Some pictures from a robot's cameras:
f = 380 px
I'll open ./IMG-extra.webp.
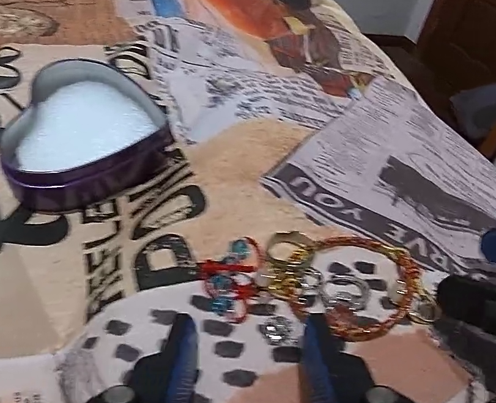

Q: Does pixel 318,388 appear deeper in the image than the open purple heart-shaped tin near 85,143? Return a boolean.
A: False
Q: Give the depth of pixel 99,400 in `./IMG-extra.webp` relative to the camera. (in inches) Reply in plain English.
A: About 2.8 inches.
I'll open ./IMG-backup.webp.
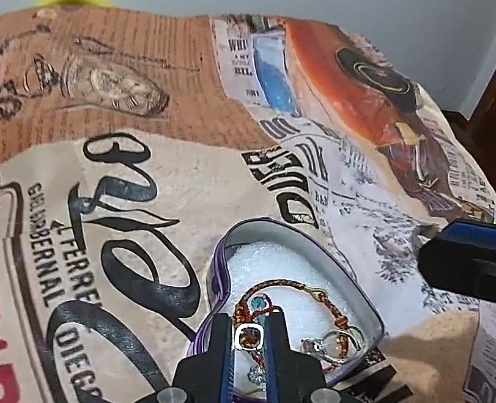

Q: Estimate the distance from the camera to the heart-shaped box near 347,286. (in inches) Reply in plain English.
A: Maybe 8.0 inches.
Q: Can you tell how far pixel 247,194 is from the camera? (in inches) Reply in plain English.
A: Its depth is about 10.8 inches.
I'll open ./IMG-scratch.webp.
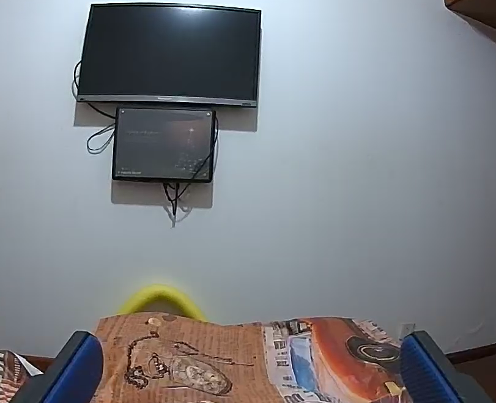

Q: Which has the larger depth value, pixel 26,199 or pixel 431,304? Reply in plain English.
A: Pixel 431,304, it's more distant.
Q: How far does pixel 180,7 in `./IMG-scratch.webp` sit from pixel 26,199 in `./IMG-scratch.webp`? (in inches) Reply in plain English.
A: 40.4 inches or so.
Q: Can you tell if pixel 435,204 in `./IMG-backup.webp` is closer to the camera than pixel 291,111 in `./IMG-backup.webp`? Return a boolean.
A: True
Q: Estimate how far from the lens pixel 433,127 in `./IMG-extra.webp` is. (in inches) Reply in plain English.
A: About 13.9 inches.
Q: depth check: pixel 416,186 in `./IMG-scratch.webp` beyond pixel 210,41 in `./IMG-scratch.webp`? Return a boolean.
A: True
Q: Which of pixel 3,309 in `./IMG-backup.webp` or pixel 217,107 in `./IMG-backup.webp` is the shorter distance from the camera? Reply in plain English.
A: Pixel 3,309 in `./IMG-backup.webp`, by the look of it.
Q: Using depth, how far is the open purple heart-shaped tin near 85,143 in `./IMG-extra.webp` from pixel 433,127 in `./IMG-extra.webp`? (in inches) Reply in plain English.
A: Approximately 12.8 inches.
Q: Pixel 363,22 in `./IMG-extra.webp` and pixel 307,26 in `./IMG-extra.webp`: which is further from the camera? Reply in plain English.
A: Looks like pixel 363,22 in `./IMG-extra.webp`.
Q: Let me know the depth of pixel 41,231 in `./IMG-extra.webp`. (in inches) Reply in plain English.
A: Approximately 7.2 inches.
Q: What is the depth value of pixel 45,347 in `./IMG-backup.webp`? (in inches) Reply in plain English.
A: I'd say 6.2 inches.
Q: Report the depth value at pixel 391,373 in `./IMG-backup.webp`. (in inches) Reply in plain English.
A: 7.2 inches.
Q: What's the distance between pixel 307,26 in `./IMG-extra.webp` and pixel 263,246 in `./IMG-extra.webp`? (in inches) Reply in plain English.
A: Around 19.0 inches.
